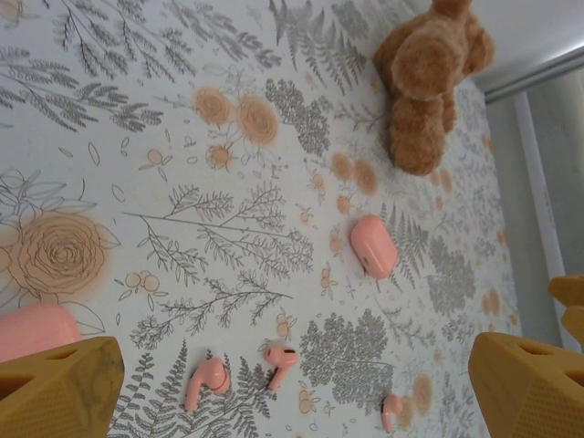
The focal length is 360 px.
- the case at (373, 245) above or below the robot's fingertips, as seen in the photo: above
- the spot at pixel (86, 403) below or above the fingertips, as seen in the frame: below
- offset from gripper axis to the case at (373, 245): 7.5 cm right; 9.3 cm down
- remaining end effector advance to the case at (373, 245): 22.2 cm
